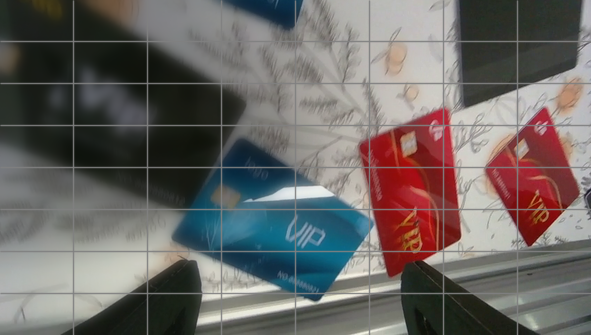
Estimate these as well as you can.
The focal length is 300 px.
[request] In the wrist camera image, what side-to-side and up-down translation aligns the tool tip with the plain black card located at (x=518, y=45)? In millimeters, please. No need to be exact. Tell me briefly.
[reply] It needs 114 mm right and 63 mm up.
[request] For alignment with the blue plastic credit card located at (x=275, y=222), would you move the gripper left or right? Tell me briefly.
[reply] Left, that's it.
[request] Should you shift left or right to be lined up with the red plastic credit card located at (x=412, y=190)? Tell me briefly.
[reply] right
